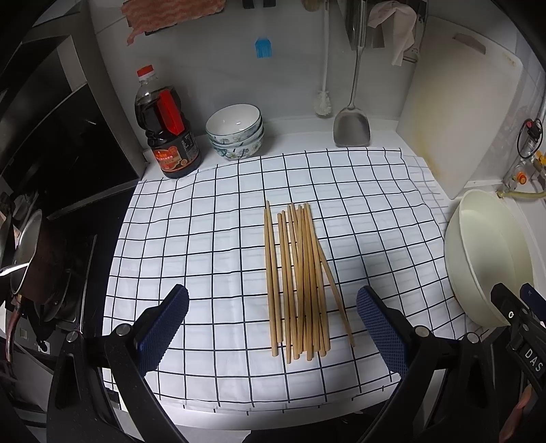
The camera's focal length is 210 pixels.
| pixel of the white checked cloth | [205, 239] |
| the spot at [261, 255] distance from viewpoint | 321mm |
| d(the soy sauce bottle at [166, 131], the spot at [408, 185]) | 515mm |
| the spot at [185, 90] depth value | 356mm |
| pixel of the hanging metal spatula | [351, 128] |
